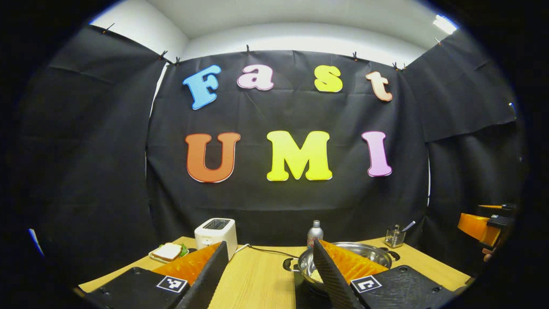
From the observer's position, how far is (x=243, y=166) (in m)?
0.856

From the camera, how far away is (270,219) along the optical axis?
796 mm

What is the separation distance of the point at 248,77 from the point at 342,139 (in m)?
0.704

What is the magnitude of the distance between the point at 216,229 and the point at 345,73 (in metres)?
1.291

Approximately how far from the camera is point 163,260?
1.281 feet

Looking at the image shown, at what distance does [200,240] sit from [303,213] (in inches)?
20.52

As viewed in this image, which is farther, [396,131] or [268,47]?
[268,47]

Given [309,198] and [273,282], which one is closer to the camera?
[273,282]

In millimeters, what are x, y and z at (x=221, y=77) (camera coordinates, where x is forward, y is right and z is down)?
(955, -337, -569)

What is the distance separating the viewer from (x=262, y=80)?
0.974 meters

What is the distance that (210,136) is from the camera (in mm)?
875

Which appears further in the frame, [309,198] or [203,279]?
[309,198]

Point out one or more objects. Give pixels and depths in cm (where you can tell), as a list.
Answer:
- white toaster (216, 234): 49.1 cm
- sandwich plate (168, 252): 44.6 cm
- wire utensil holder (393, 237)
- wooden table (255, 295): 30.2 cm
- bottle (314, 234): 53.5 cm
- pot (376, 252)

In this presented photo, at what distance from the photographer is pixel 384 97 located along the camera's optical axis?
904mm

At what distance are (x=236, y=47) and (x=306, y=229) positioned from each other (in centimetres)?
160.9

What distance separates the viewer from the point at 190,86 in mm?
924

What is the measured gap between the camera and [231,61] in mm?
987

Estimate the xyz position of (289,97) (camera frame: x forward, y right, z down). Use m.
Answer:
(0.956, 0.087, -0.383)
